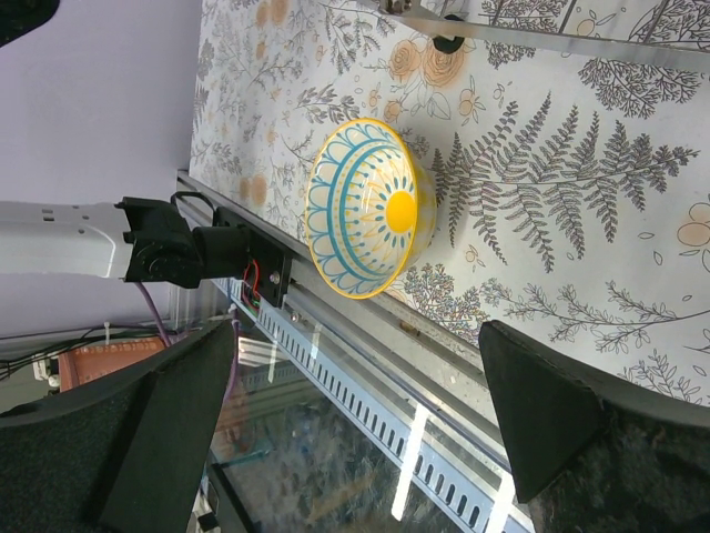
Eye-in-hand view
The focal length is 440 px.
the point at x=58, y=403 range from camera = 0.07 m
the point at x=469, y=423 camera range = 0.30 m
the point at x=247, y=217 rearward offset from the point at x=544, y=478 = 0.45 m
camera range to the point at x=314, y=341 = 0.45 m
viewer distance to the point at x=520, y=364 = 0.11 m
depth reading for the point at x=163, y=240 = 0.41 m
